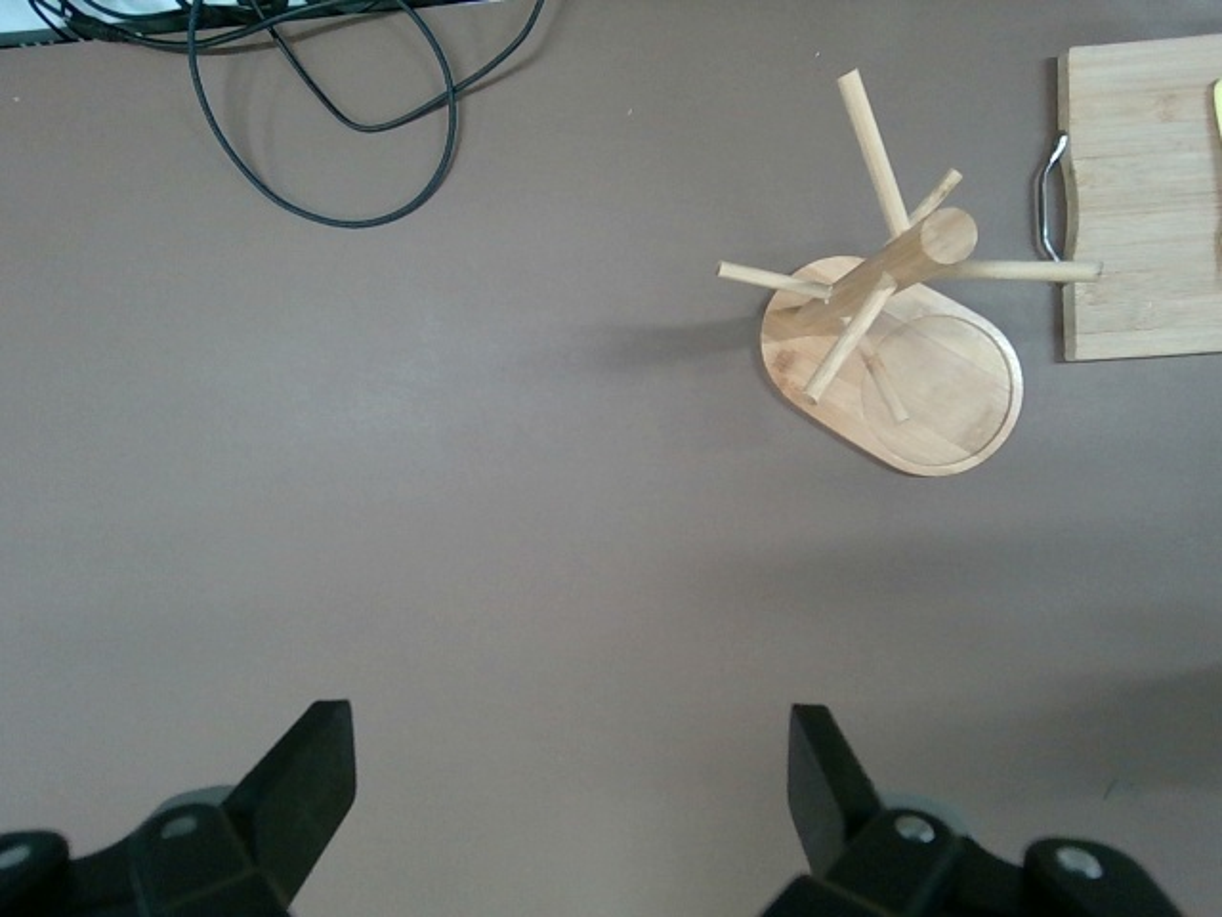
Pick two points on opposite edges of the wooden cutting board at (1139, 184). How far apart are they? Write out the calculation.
Actual size ≈ 23.7 cm
Edges: (1139, 42), (1139, 356)
Apparent size = 356 - 42 = 314 px
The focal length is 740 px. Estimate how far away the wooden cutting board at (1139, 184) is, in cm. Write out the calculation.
Depth = focal length · actual size / apparent size = 740 · 23.7 / 314 = 55.9 cm
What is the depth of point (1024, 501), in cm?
60.3
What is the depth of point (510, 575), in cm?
62.5
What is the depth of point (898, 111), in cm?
58.8
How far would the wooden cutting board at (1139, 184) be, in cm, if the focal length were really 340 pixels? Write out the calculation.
Depth = focal length · actual size / apparent size = 340 · 23.7 / 314 = 25.7 cm
